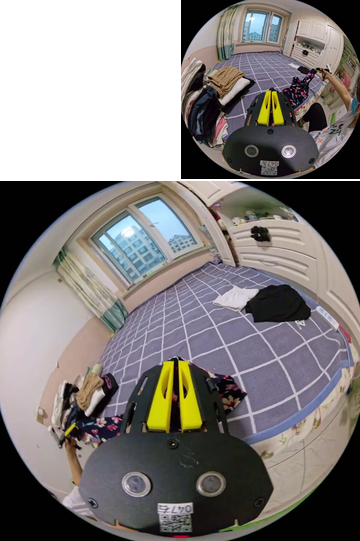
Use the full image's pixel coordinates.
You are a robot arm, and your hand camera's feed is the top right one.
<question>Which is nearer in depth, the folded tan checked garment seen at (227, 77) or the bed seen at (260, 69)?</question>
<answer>The folded tan checked garment.</answer>
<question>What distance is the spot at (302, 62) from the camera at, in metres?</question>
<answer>1.243 metres.</answer>
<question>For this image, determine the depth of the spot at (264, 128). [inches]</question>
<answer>2.0 inches.</answer>
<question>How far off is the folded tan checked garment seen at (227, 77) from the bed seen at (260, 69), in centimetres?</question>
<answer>53.2 centimetres.</answer>
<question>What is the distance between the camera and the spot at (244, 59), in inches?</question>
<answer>36.8 inches.</answer>
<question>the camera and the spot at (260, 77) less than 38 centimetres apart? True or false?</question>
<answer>False.</answer>
